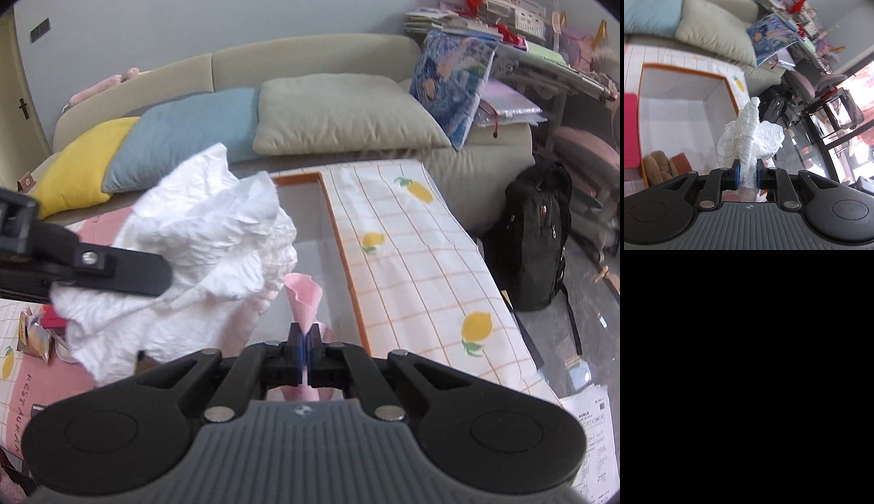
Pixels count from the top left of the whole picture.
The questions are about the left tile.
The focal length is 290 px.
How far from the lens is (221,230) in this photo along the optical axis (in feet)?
0.400

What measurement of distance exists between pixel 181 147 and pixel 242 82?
0.684 m

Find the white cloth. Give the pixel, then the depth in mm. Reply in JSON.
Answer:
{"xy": [202, 248], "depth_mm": 121}

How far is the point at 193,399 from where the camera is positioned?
6.5 centimetres

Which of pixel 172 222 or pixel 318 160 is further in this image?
pixel 318 160

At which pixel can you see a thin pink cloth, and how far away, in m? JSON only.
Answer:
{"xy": [305, 297], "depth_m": 0.148}

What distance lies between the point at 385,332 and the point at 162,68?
55.68 inches

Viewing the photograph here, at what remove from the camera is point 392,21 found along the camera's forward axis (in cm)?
104.9

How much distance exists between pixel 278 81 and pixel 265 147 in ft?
1.112

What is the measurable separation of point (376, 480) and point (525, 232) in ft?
2.611

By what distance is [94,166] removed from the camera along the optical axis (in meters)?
0.605

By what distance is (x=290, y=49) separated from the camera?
1013 mm

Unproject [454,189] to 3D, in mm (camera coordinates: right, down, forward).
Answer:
(398, -191, 693)

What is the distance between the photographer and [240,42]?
1.078 m

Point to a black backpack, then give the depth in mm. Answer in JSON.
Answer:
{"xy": [539, 232], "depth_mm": 595}

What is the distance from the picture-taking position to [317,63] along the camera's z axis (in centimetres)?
104.1

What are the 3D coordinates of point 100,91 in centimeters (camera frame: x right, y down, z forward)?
(-106.8, -88.9, 103.8)

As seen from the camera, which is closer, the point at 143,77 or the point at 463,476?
the point at 463,476

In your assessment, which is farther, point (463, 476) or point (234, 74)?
point (234, 74)

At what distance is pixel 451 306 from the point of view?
32.8cm
